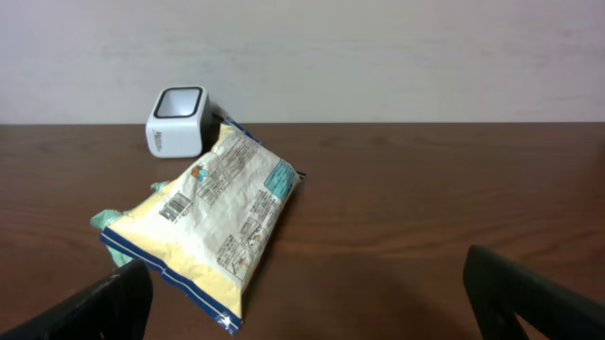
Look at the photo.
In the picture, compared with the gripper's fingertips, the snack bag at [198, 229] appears higher.
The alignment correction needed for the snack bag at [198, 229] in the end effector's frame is 8.6 cm left and 8.3 cm down.
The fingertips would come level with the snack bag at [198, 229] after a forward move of 14.2 cm.
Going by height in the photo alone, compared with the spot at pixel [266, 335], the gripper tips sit higher.
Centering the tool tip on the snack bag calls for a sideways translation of 8.6 cm left.
